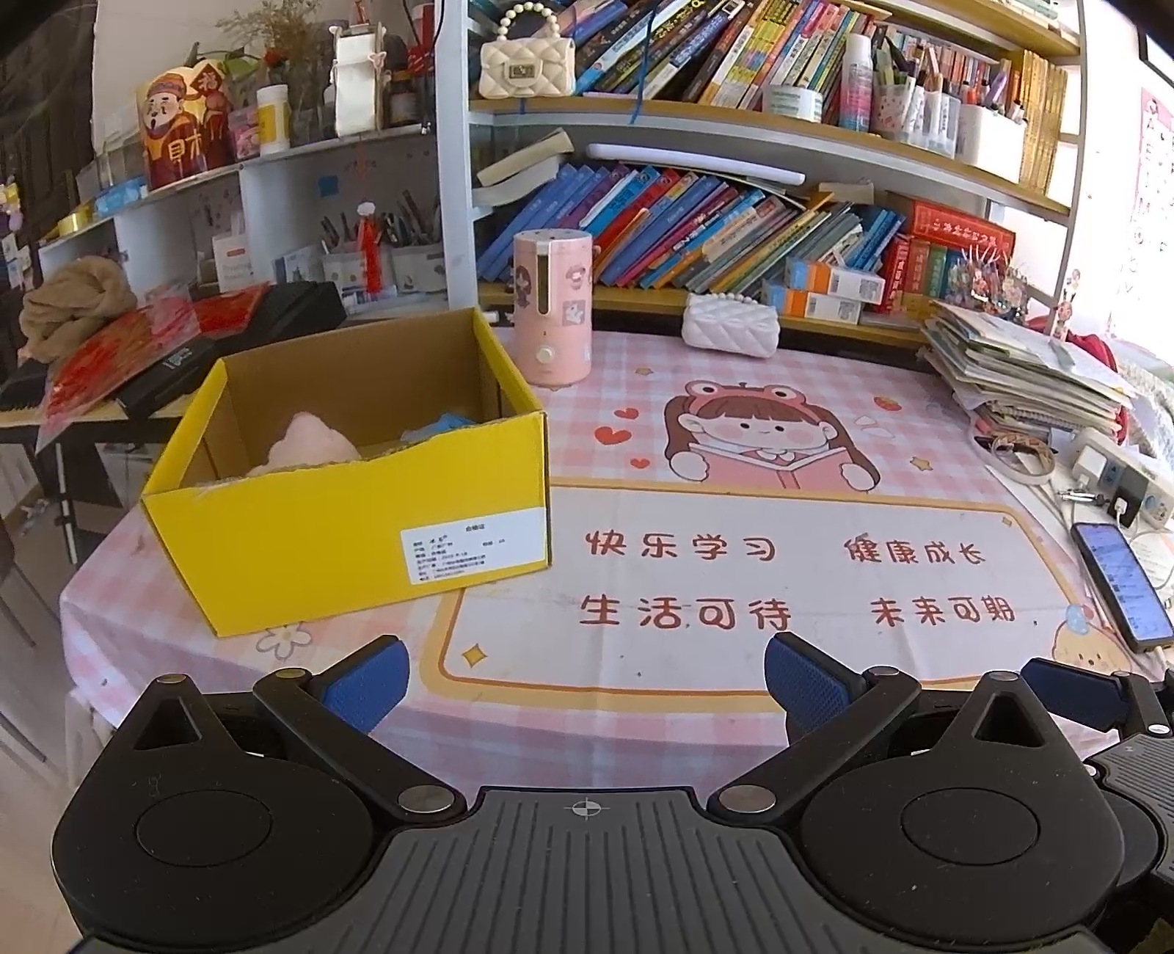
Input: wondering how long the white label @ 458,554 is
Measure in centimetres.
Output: 8.9 centimetres.
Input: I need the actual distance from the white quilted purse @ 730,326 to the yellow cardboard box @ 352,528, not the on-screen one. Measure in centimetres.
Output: 52.3 centimetres.
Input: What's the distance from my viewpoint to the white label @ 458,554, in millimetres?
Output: 326 millimetres.
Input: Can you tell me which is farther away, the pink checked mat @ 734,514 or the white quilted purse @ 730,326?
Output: The white quilted purse.
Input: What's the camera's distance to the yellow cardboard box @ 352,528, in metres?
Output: 0.286 metres.
